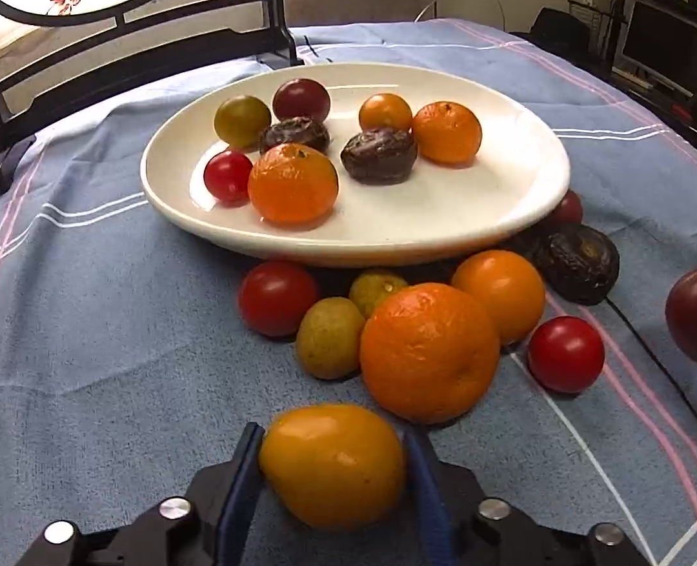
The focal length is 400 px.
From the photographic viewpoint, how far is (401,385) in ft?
0.355

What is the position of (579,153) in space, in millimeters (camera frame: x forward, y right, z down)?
(285, 195, -116)

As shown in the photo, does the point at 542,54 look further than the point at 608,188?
Yes

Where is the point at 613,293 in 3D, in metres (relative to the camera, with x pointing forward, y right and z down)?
(0.174, 0.138, 0.001)

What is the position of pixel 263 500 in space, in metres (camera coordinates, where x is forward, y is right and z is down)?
(0.109, -0.027, 0.068)

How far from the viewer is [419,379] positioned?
0.106 m

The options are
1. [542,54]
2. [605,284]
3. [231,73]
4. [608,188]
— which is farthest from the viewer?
[542,54]

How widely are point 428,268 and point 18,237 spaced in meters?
0.278

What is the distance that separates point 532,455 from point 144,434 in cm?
13.9

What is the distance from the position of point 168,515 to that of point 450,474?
0.220 feet

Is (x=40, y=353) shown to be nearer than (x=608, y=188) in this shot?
Yes

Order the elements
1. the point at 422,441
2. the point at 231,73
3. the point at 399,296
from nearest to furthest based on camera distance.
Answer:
1. the point at 422,441
2. the point at 399,296
3. the point at 231,73

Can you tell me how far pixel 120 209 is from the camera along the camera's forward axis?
22.7 cm

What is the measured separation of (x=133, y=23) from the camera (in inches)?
12.28

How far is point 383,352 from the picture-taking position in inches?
4.45

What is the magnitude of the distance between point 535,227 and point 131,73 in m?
0.423

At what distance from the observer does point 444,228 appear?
192 mm

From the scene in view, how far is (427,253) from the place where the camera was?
0.142 meters

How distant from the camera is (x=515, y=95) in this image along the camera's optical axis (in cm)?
37.7

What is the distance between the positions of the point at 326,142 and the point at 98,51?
1025 mm

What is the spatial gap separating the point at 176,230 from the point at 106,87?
0.967ft

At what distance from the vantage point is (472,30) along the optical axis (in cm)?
60.6

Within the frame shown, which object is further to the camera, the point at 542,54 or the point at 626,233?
the point at 542,54
